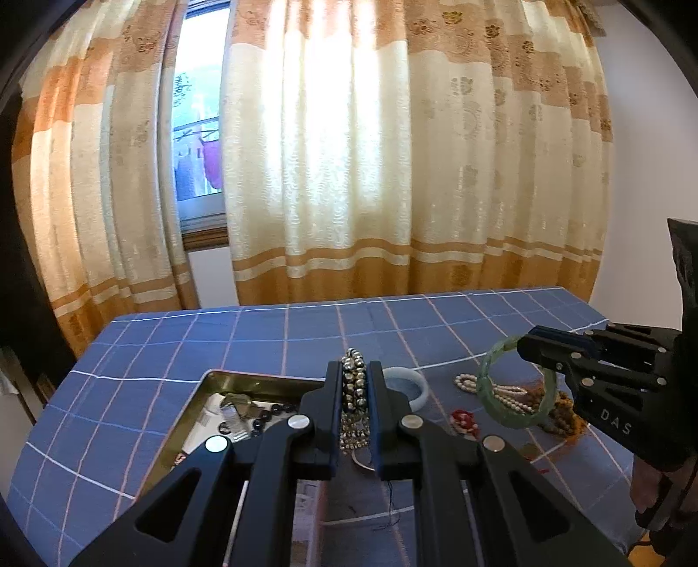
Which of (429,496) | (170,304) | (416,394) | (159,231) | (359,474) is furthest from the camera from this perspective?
(170,304)

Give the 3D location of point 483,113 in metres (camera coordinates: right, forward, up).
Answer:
(0.438, 0.646, 0.621)

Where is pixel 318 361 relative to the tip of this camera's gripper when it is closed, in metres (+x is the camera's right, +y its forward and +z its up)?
(-0.045, 0.230, -0.048)

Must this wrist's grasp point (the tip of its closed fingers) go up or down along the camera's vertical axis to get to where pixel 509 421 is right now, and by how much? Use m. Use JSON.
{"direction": "down", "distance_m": 0.045}

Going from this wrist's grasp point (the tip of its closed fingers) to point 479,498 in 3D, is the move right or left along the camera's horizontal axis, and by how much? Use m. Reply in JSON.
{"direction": "right", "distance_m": 0.035}

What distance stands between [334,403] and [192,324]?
43.8 cm

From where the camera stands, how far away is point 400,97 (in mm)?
594

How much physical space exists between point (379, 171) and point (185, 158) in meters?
1.129

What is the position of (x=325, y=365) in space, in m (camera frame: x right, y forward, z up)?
(-0.035, 0.353, -0.086)

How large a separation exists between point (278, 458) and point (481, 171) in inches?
36.72

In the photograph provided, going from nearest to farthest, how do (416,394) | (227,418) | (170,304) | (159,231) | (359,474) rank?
(359,474) → (227,418) → (416,394) → (159,231) → (170,304)

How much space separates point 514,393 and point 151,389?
48.5cm

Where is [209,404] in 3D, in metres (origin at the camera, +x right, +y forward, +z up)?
(-0.166, 0.266, -0.122)

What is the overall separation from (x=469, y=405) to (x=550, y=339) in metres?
0.170

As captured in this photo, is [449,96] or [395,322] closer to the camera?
[395,322]

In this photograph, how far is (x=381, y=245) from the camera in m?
0.867

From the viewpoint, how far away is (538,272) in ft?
3.335

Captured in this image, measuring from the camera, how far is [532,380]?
0.992ft

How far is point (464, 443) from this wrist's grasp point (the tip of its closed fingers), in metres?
0.071

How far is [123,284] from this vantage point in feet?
2.067

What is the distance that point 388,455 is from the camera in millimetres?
68

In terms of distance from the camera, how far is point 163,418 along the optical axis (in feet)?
0.793

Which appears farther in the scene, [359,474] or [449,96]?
[449,96]

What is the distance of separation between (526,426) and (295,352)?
0.311 m

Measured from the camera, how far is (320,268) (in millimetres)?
800

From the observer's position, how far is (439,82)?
60.6 centimetres
